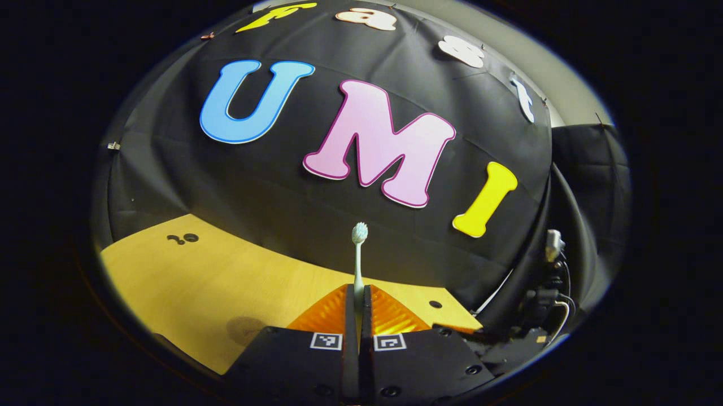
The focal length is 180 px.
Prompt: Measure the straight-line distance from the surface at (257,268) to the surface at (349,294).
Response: I get 43.8 centimeters.

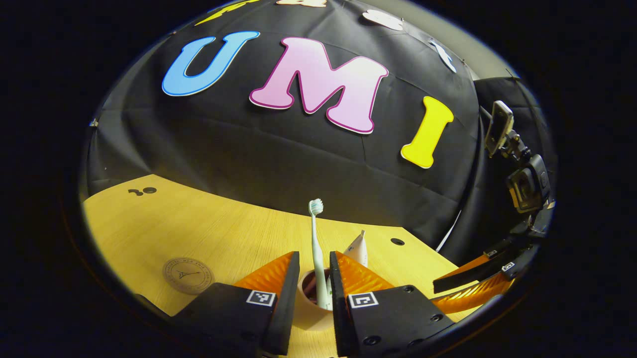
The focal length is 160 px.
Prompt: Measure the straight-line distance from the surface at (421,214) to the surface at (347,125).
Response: I get 53.7 centimeters.

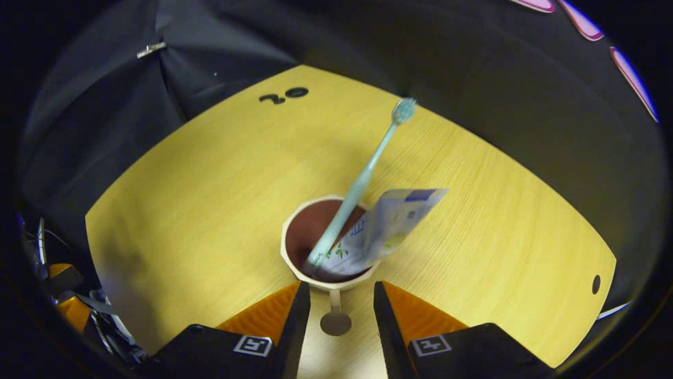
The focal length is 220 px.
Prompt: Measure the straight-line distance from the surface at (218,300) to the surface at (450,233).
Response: I get 31.7 centimeters.

